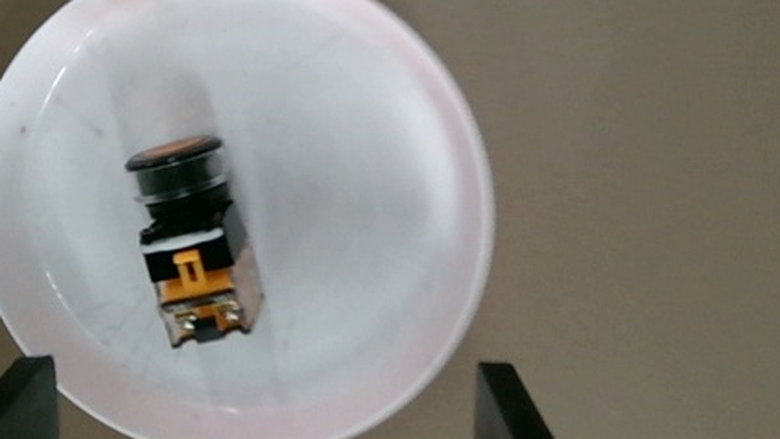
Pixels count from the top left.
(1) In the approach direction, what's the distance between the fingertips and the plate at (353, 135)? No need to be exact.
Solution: Around 4 inches.
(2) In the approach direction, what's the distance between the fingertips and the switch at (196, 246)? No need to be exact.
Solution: Around 3 inches.
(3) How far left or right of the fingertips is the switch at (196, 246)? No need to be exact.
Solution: Left by 1 inch.
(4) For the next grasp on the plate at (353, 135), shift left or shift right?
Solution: Right.
